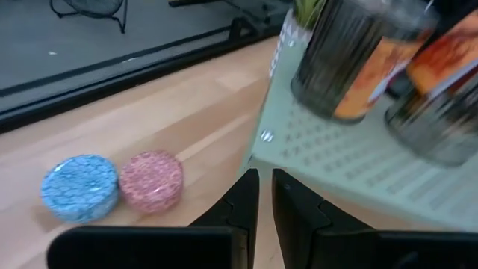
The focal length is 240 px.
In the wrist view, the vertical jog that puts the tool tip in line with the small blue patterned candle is 0.062 m down.
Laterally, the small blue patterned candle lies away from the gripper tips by 0.161 m to the left.
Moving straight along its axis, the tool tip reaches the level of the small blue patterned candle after 0.099 m.
